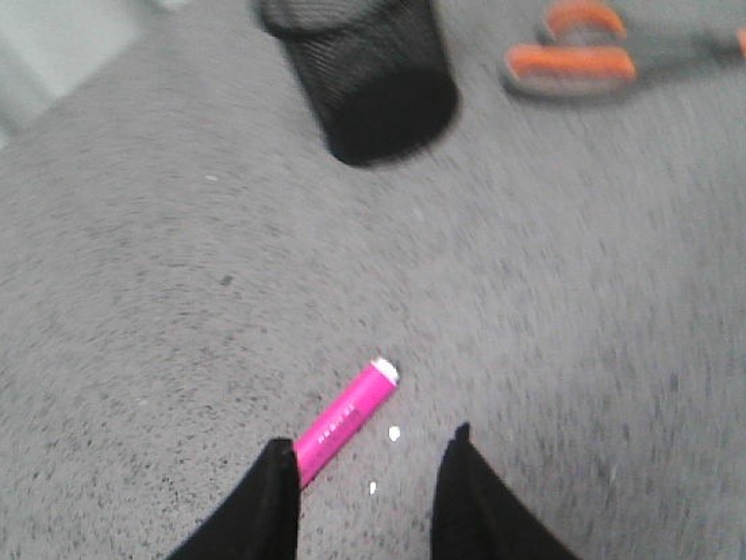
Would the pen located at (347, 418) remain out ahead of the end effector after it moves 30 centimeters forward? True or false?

False.

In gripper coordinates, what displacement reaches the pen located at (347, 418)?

Left by 0.6 centimeters, down by 7.5 centimeters and forward by 14.9 centimeters.

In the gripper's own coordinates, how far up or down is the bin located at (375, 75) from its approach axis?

Up by 6.0 centimeters.

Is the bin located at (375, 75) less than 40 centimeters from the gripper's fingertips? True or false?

True.

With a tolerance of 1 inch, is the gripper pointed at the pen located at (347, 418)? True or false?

False.

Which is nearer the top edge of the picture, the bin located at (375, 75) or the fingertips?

The bin located at (375, 75).

